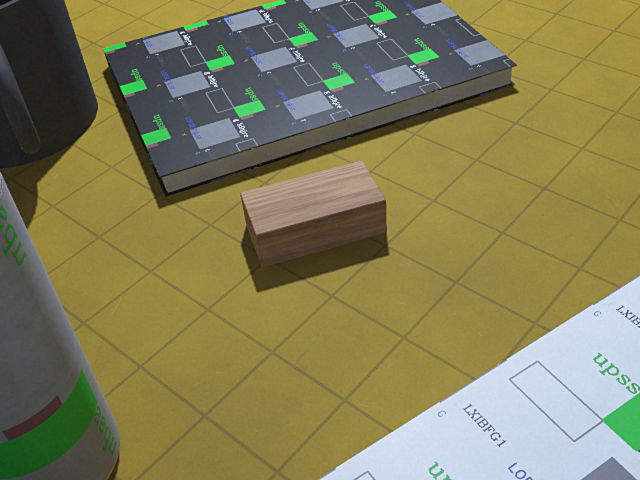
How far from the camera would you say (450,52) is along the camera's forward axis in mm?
457

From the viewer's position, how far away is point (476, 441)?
10.23 inches

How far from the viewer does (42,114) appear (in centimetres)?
42.1

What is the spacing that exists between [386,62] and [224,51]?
0.10 metres

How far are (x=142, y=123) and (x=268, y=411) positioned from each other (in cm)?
19.5

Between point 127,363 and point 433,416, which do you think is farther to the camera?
point 127,363

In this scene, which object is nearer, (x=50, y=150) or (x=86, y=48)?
(x=50, y=150)

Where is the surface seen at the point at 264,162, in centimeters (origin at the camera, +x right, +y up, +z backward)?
(-2.9, 4.1, -41.7)

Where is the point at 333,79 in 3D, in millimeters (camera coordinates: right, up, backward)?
(8, 91, -446)

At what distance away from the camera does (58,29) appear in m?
0.41

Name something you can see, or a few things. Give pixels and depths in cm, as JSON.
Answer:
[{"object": "block", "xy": [314, 213], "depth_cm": 35.5}]

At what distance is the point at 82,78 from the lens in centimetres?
44.2

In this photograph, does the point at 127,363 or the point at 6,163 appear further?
the point at 6,163

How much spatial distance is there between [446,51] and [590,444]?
0.27 meters

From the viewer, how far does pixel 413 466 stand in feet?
0.84

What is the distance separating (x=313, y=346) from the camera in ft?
1.07

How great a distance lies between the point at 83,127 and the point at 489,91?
0.23m

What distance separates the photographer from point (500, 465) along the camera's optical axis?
0.830 ft
